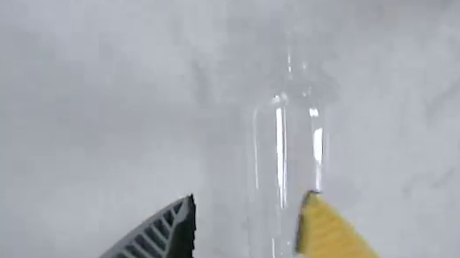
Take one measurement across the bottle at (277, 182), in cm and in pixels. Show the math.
True size ~ 3.3 cm
Edges: (249, 181), (322, 185)
Size in pixels = sqrt((322 - 249)**2 + (185 - 181)**2) = 73 px
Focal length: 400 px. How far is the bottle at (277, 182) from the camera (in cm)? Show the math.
Distance = focal length * true size / size in pixels = 400 * 3.3 / 73 = 18.1 cm
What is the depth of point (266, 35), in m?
0.169
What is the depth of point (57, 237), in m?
0.200
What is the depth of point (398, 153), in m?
0.178
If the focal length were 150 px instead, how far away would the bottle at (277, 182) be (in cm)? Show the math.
Distance = focal length * true size / size in pixels = 150 * 3.3 / 73 = 6.8 cm
